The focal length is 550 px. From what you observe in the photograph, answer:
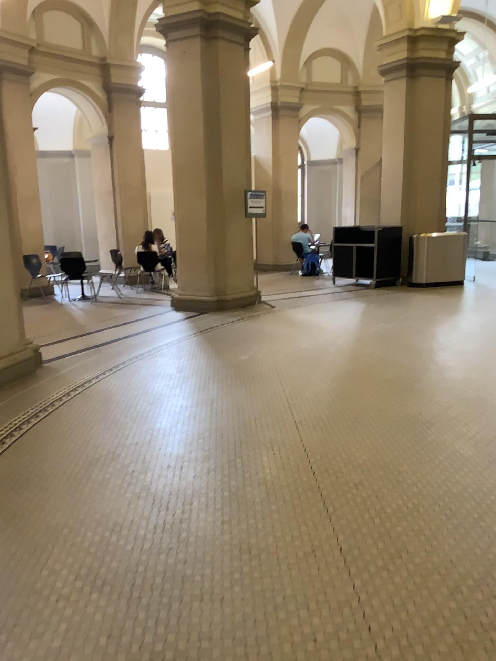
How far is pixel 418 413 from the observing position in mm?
3996

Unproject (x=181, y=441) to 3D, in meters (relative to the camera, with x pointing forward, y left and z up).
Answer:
(3.59, 0.44, -0.73)

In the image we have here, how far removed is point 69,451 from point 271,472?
130 centimetres

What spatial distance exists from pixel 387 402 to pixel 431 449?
857mm

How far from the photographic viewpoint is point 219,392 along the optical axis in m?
4.56

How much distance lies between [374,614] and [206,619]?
0.61 m

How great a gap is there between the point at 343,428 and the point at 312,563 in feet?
4.91

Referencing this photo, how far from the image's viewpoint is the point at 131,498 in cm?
287

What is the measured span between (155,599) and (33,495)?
3.72ft

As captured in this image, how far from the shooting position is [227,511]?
2717 mm

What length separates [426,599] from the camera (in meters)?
2.08

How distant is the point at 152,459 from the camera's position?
3.32 metres

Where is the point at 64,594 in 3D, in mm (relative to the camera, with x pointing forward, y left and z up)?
(2146, 717, -1032)

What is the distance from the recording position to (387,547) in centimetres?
240

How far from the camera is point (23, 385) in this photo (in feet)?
16.0

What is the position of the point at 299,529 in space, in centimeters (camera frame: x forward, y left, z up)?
(255, -23, -93)

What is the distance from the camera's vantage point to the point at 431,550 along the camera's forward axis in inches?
93.7
